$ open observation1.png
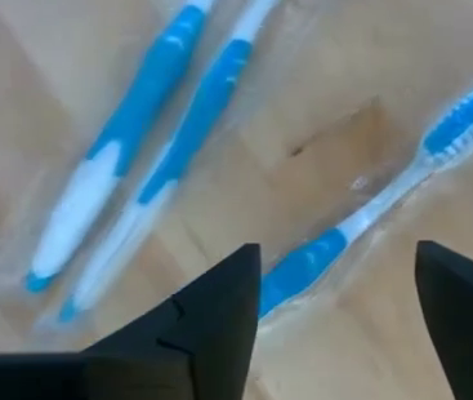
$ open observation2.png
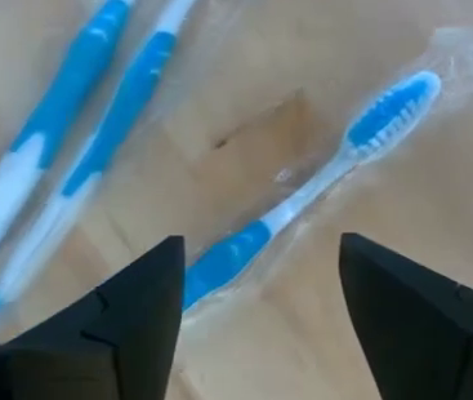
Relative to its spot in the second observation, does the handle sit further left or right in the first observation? Right
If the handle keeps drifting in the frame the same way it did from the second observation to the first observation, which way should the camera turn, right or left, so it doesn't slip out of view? Right
